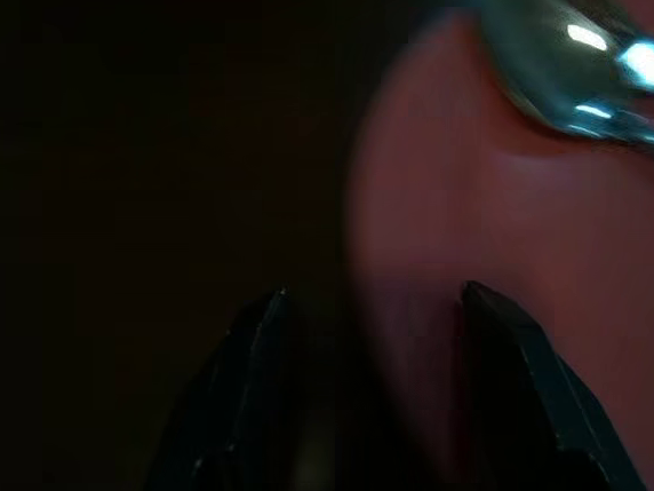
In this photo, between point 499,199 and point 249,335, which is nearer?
point 249,335

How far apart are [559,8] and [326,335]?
10.8 cm

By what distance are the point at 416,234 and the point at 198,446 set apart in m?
0.066

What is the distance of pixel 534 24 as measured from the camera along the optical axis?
0.406 feet

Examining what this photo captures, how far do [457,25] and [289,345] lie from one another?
0.314 ft

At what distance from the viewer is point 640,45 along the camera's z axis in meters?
0.121

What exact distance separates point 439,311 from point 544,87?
6.7 cm

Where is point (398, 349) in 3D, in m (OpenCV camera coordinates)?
(0.016, 0.023, 0.102)

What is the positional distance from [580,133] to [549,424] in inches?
3.26

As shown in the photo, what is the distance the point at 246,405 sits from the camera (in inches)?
2.84

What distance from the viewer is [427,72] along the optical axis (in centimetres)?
12.3

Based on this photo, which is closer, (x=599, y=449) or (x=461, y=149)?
(x=599, y=449)

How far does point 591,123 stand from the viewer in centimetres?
11.9

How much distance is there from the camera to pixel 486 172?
116mm

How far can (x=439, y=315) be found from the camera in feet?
0.342

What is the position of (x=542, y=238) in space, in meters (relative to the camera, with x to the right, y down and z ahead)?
(0.053, -0.002, 0.113)

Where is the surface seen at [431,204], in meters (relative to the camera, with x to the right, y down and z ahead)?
(0.025, -0.010, 0.112)

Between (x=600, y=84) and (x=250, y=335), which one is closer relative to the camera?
(x=250, y=335)

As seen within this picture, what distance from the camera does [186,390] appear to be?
0.249 feet

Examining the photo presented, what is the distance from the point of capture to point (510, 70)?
123mm
